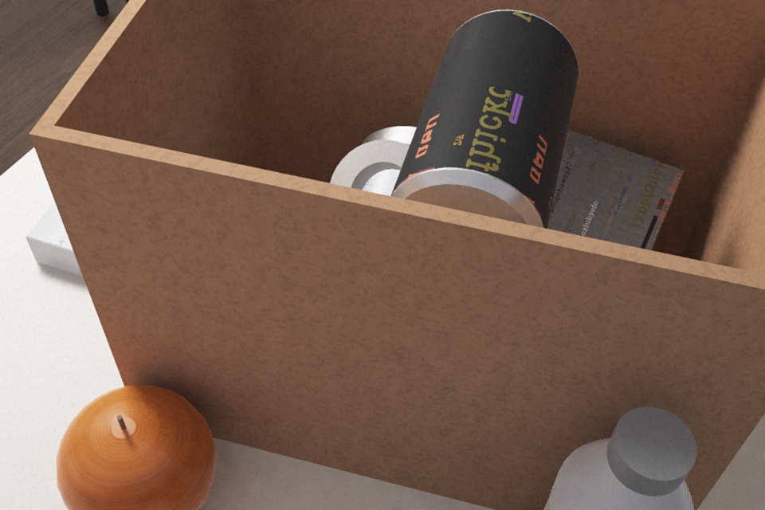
**Depth check: which is nearer the camera, the can at pixel 495,120 or the point at 244,113? Reply in plain English.**
The can at pixel 495,120.

**Depth check: which is nearer the camera, the point at 240,148 or the point at 413,190? Reply in plain English.**
The point at 413,190.

**Depth check: which is nearer the camera, the point at 192,344 or the point at 600,229? Reply in plain English.**
The point at 192,344.

